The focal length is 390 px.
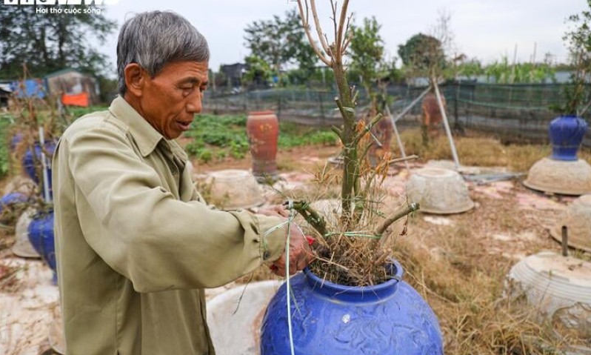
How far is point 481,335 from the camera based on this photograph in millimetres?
2452

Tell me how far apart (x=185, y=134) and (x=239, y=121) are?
2.91 m

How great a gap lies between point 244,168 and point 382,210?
7974 millimetres

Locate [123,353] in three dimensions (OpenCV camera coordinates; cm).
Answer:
(-50, 51, 113)

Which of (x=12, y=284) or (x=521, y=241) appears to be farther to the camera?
(x=521, y=241)

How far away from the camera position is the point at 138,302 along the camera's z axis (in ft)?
3.81

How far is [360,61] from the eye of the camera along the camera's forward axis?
8338 mm

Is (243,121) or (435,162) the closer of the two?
(435,162)

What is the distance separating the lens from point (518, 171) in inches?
296

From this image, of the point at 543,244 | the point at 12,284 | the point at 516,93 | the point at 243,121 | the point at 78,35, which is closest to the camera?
the point at 12,284

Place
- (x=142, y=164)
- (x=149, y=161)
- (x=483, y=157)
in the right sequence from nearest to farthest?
(x=142, y=164) < (x=149, y=161) < (x=483, y=157)

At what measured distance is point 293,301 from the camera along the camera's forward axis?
1281 millimetres

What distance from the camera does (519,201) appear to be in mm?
5769

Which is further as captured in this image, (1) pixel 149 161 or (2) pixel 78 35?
(2) pixel 78 35

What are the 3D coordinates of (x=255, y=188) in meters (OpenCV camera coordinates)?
(-0.60, 0.16, 5.76)

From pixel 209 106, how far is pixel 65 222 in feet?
69.7

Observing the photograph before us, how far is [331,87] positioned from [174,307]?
16132 millimetres

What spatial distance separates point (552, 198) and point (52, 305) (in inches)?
257

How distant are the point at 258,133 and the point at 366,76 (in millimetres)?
2785

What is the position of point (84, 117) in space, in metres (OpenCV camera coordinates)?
(-0.59, -0.17, 1.09)

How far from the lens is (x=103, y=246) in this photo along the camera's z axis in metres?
0.88

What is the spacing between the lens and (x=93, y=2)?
4947 millimetres

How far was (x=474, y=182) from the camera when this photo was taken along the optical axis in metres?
6.84
